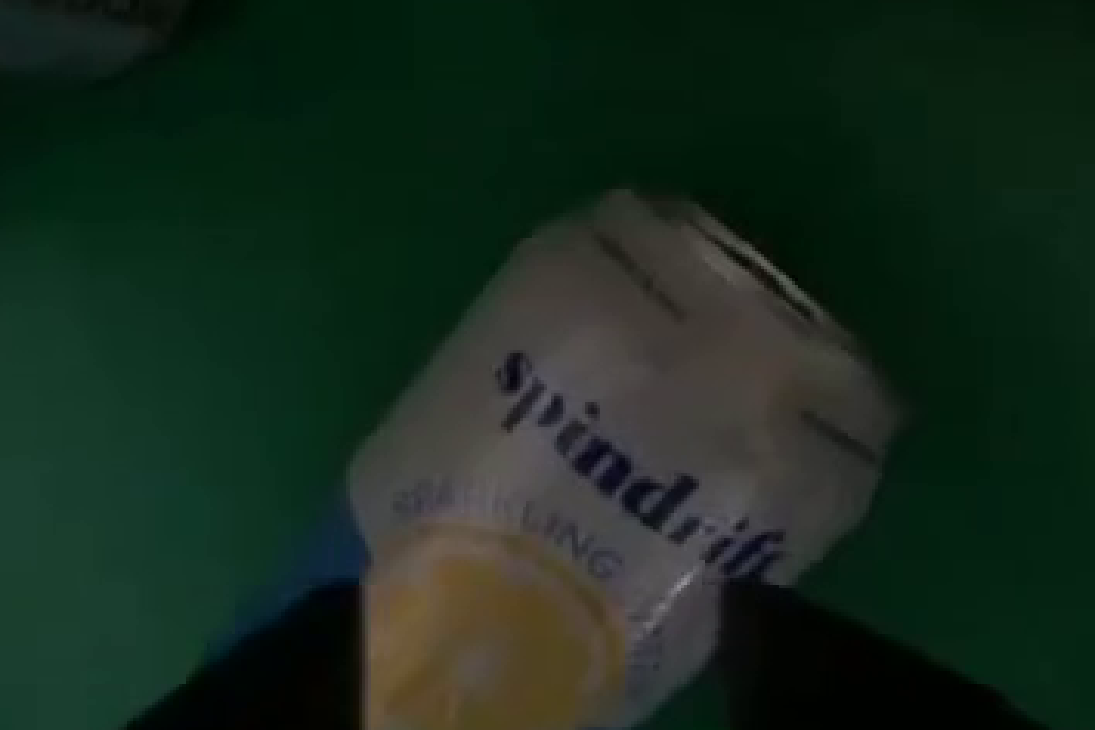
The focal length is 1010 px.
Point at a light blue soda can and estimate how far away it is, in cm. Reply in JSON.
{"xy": [635, 446], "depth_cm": 13.5}
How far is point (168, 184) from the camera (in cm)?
21.2
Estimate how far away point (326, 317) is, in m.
0.210
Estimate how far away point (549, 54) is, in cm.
18.4
